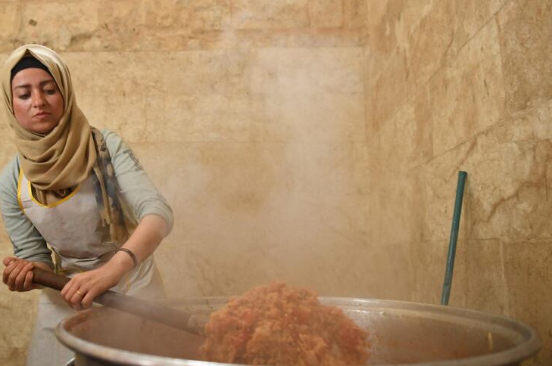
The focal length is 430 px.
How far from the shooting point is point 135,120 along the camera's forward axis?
3.21 m

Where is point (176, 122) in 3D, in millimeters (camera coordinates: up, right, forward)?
(454, -745, 3197)

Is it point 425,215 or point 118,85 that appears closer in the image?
point 425,215

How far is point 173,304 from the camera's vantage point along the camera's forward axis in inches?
44.2

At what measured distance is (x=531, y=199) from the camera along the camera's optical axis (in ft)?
4.02

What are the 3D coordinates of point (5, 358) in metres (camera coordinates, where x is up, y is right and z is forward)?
(-1.26, -1.93, 3.04)

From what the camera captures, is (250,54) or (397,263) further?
(250,54)

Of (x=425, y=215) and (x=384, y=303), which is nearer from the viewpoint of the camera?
(x=384, y=303)

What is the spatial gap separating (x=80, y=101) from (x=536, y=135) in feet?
9.96

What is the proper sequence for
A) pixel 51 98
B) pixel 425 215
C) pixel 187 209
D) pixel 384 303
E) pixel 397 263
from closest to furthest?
pixel 384 303
pixel 51 98
pixel 425 215
pixel 397 263
pixel 187 209

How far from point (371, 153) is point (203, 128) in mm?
1245

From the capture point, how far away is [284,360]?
0.80 metres

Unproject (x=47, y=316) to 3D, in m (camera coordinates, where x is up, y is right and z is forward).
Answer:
(-0.52, -0.88, 1.64)

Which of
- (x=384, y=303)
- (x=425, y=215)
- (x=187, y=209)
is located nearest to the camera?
(x=384, y=303)

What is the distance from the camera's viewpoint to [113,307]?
1.01 m

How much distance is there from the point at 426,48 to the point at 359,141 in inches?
47.2

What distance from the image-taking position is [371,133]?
3.06 metres

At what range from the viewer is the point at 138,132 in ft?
10.5

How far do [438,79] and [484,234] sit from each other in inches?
29.6

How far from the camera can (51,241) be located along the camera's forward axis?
1661mm

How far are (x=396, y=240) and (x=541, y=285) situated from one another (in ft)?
4.28

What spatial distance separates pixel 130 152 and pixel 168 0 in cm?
206

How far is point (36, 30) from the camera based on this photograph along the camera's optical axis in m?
3.33
